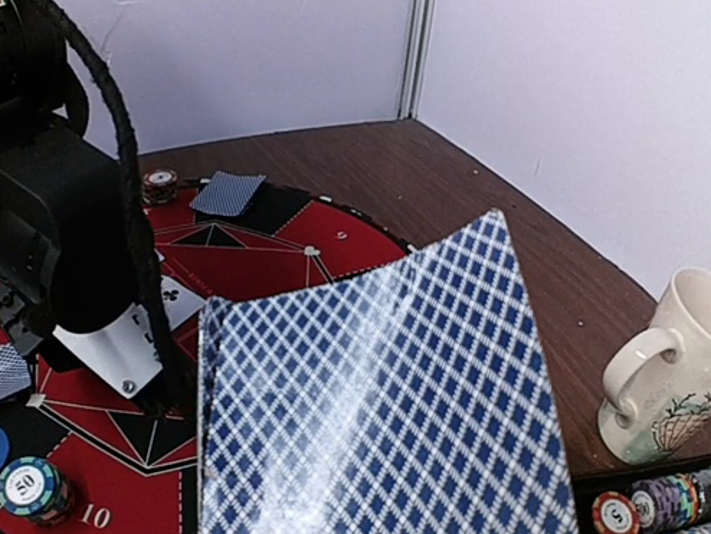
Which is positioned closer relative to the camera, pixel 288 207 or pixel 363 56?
pixel 288 207

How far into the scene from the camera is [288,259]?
468mm

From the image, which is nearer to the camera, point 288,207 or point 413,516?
point 413,516

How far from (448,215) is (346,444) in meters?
0.524

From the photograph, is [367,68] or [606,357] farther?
[367,68]

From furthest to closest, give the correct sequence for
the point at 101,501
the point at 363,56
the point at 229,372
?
the point at 363,56 → the point at 101,501 → the point at 229,372

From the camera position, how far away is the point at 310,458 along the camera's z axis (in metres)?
0.074

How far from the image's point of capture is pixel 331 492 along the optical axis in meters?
0.070

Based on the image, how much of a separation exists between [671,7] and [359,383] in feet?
1.835

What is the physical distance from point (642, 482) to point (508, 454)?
0.975 ft

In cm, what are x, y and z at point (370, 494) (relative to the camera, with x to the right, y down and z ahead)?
(0.3, 3.4, 6.7)

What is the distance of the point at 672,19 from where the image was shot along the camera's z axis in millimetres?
406

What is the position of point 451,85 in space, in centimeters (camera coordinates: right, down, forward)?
(15.9, -29.7, 75.6)

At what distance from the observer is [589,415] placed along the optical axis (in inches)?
14.14

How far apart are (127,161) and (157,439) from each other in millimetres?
211

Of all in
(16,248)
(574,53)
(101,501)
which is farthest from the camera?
(574,53)

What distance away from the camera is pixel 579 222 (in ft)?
1.943

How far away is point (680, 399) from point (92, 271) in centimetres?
34.3

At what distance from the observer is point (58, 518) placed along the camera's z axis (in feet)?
0.753

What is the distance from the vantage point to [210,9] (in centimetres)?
61.1

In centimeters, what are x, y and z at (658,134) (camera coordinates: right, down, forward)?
(33.9, -15.0, 46.3)

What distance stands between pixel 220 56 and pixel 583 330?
60.2cm

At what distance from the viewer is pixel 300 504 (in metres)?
0.070
